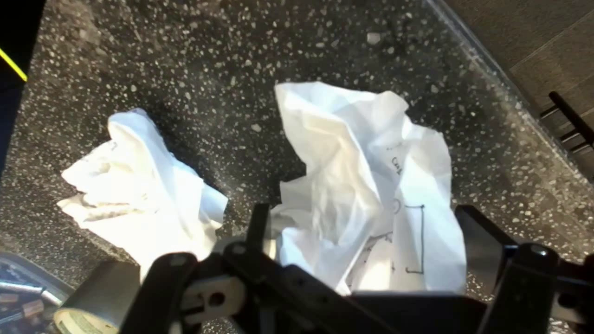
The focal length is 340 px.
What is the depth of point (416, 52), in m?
0.139
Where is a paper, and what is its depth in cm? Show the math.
Pixel: (147, 205)
Opposite edges: (107, 241), (181, 162)
Span in pixels = √((181 - 107)² + (241 - 162)²) = 108 px
Real span ≈ 6.2 cm
Depth = focal length × real span / span in pixels = 340 × 6.2 / 108 = 19.5 cm
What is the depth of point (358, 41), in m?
0.143
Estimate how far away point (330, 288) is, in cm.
8.9
